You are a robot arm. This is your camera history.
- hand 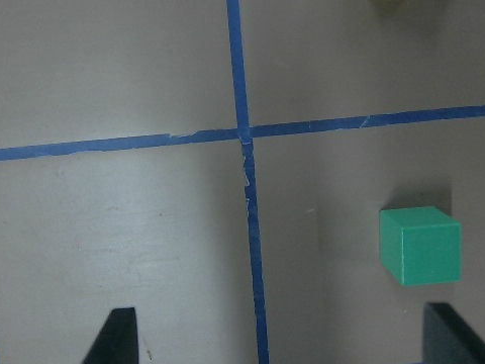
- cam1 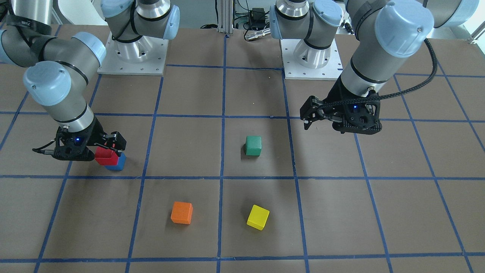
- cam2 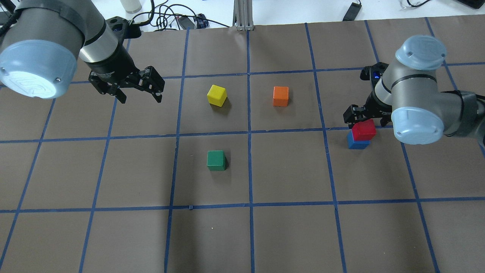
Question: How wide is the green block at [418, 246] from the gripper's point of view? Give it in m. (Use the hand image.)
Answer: 0.067

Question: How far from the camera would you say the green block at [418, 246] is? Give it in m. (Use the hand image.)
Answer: 0.367

